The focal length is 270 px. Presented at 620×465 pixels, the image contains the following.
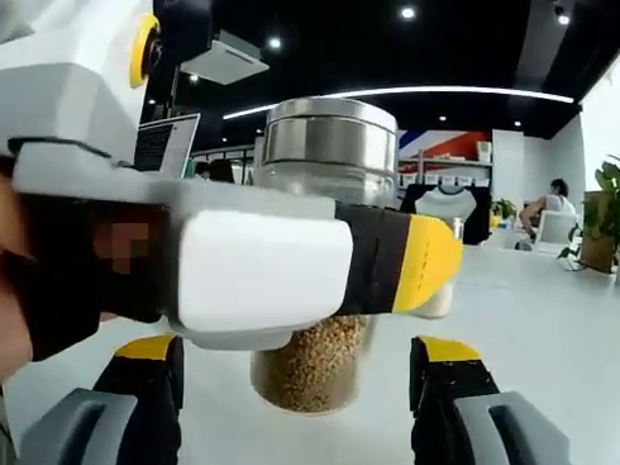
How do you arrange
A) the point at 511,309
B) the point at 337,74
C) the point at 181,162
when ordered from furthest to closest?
the point at 337,74
the point at 181,162
the point at 511,309

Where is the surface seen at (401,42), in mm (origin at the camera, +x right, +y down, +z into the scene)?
(1183, -2332, 2563)

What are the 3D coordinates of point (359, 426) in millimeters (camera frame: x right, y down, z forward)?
(32, 119, 130)

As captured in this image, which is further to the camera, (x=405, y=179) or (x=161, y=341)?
(x=405, y=179)

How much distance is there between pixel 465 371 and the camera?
0.240ft

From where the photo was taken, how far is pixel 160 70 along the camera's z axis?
581 millimetres

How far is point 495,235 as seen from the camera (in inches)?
85.39

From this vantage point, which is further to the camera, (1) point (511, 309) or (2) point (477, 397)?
(1) point (511, 309)

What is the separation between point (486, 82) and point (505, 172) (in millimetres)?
1679

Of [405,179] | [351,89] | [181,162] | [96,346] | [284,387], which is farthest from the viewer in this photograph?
[405,179]

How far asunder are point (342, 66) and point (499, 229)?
3059 millimetres

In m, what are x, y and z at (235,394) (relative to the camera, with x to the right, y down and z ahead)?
(-0.048, 0.111, 0.153)

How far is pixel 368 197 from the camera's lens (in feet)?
0.273

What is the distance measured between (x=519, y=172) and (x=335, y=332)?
5.257m

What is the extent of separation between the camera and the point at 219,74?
296.4 centimetres

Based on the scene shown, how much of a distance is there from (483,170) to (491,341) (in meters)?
4.980

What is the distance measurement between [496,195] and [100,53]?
5121 mm

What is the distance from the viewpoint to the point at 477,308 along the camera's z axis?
0.313 metres

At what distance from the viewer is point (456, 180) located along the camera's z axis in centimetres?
430.7

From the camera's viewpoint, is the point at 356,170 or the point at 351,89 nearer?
the point at 356,170

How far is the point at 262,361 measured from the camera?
0.098m

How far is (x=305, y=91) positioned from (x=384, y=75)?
4.825 feet

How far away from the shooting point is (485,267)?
55.4cm
